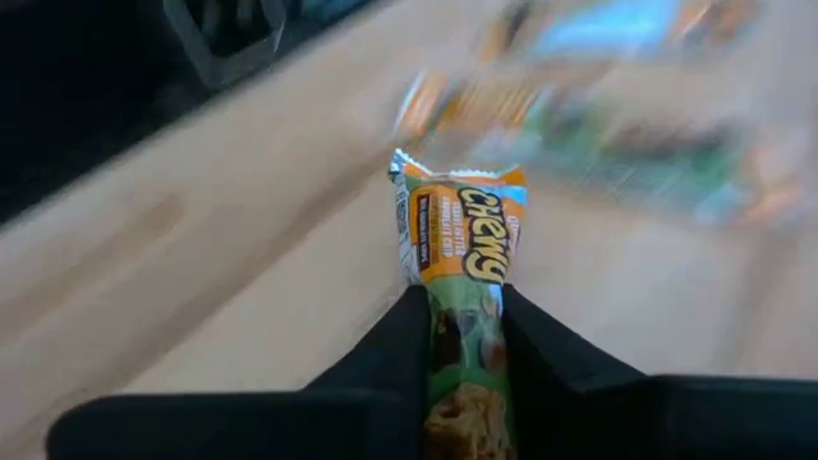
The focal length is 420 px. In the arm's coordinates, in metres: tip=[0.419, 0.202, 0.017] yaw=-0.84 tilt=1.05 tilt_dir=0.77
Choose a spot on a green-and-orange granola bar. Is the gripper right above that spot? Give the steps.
Green-and-orange granola bar: at (463, 249)
Spot straight below the gripper: (456, 302)
Error right in the image ~ 0.001 m
Error up in the image ~ 0.004 m
Image right, in the arm's axes = (cos(yaw), sin(yaw)) = (cos(-0.84), sin(-0.84)) = (0.667, -0.745)
Image up, in the arm's axes = (-sin(yaw), cos(yaw)) = (0.745, 0.667)
Move = error right * image right + error up * image up = 0.001 * (0.667, -0.745) + 0.004 * (0.745, 0.667) = (0.004, 0.002) m
Target = tip + move = (0.419, 0.202) + (0.004, 0.002) = (0.423, 0.204) m
Distance to move = sqrt(0.004**2 + 0.002**2) = 0.004 m
Lined up (within 0.02 m)? 0.004 < 0.02, so yes
